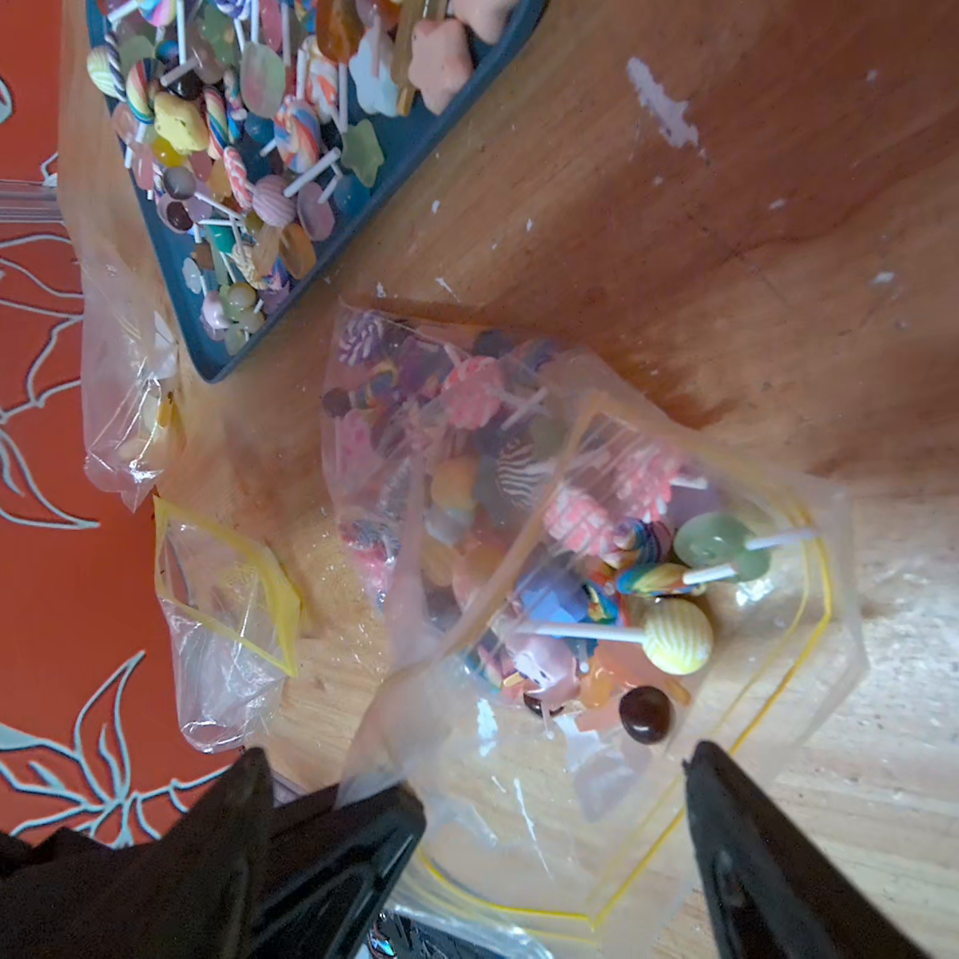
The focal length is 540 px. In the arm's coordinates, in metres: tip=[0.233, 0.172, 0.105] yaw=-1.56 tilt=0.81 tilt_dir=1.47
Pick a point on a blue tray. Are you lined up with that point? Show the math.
Blue tray: at (411, 134)
Where the gripper would land if lowered straight down: (702, 584)
Gap right in the picture ~ -0.130 m
Gap up in the picture ~ 0.114 m
Picture right, in the arm's axes = (cos(yaw), sin(yaw)) = (cos(-1.56), sin(-1.56)) = (0.011, -1.000)
Picture up, in the arm's axes = (-sin(yaw), cos(yaw)) = (1.000, 0.011)
Move = gap right * picture right + gap up * picture up = -0.130 * (0.011, -1.000) + 0.114 * (1.000, 0.011) = (0.113, 0.131) m
Goal = tip + move = (0.233, 0.172) + (0.113, 0.131) = (0.346, 0.303) m
Length of the move = sqrt(0.113**2 + 0.131**2) = 0.173 m
Lined up (within 0.02 m)? 0.173 >= 0.02, so no
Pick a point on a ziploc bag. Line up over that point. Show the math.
Ziploc bag: at (230, 601)
Where the gripper would land if lowered straight down: (702, 584)
Gap right in the picture ~ -0.314 m
Gap up in the picture ~ -0.147 m
Picture right, in the arm's axes = (cos(yaw), sin(yaw)) = (cos(-1.56), sin(-1.56)) = (0.011, -1.000)
Picture up, in the arm's axes = (-sin(yaw), cos(yaw)) = (1.000, 0.011)
Move = gap right * picture right + gap up * picture up = -0.314 * (0.011, -1.000) + (-0.147) * (1.000, 0.011) = (-0.150, 0.312) m
Goal = tip + move = (0.233, 0.172) + (-0.150, 0.312) = (0.083, 0.484) m
Length of the move = sqrt((-0.150)**2 + 0.312**2) = 0.346 m
Lined up already (within 0.02 m)? 0.346 >= 0.02, so no
